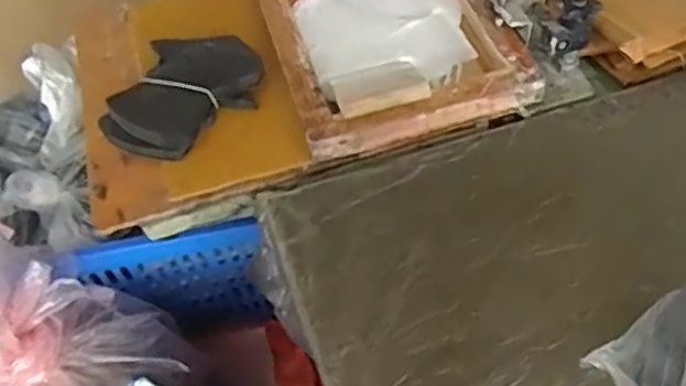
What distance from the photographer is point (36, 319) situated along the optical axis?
2.704ft

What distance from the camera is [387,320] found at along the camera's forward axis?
61.9 cm

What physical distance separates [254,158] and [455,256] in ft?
0.89

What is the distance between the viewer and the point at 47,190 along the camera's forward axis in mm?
1004

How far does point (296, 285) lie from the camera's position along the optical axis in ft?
2.17

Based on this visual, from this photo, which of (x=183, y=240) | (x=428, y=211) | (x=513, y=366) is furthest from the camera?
(x=183, y=240)

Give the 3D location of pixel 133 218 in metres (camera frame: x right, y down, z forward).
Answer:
(-0.211, 0.029, 0.757)

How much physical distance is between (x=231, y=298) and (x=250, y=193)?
348mm

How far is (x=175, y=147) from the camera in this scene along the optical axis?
2.560 feet

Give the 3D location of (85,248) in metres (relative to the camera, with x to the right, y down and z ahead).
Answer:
(-0.319, 0.075, 0.938)

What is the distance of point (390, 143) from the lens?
0.75 m

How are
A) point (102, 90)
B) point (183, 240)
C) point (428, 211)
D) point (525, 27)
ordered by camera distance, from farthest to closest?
point (183, 240) → point (102, 90) → point (525, 27) → point (428, 211)

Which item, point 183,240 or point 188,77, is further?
point 183,240

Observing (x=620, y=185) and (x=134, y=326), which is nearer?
(x=620, y=185)

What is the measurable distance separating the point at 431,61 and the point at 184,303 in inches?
21.02

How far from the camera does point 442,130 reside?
752 millimetres

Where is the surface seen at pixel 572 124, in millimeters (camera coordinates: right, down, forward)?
(262, -80, 728)

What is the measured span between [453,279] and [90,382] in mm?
459

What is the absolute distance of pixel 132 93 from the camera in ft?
2.70

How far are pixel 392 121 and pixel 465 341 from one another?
257 millimetres

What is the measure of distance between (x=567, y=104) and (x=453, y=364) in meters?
0.36

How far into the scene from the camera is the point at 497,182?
692 mm

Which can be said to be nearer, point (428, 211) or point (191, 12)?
point (428, 211)
